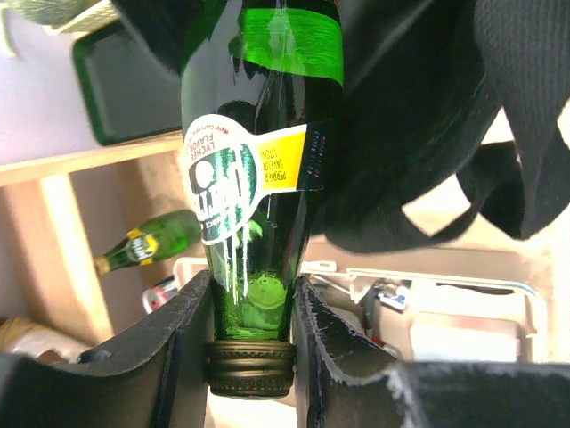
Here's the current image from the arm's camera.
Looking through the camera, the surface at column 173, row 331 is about 0.083 m away.
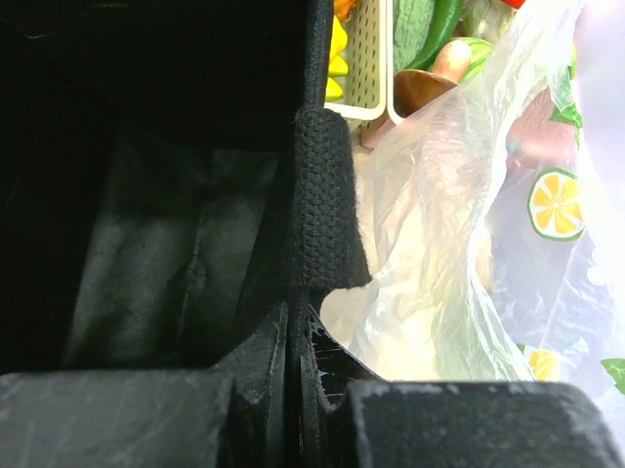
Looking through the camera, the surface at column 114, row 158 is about 0.361 m away.
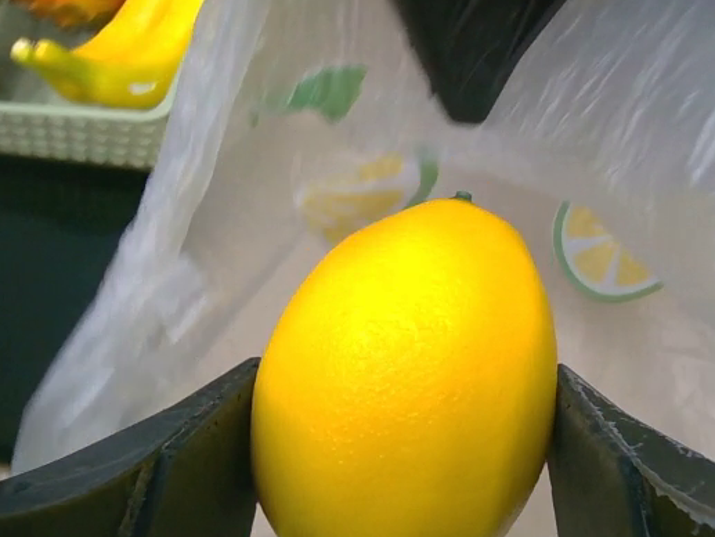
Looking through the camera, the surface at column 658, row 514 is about 0.069 m away.
